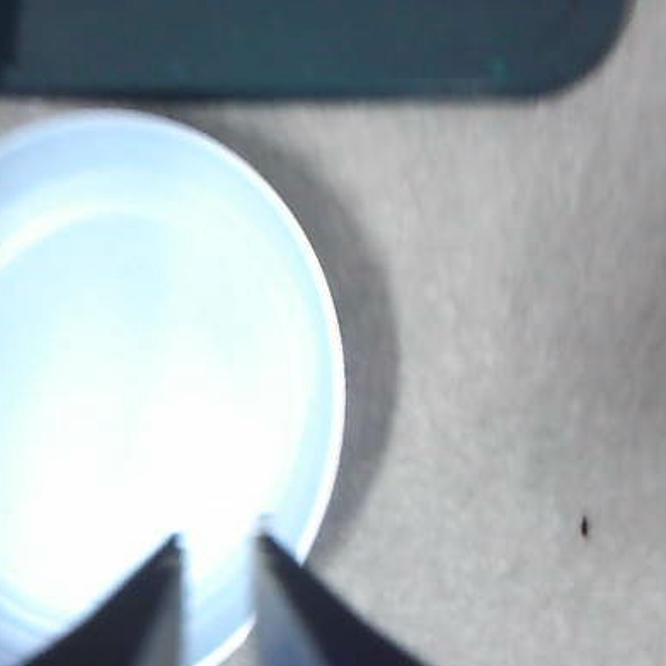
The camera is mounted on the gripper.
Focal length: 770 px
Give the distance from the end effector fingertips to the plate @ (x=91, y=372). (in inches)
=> About 6.6 inches straight-line.
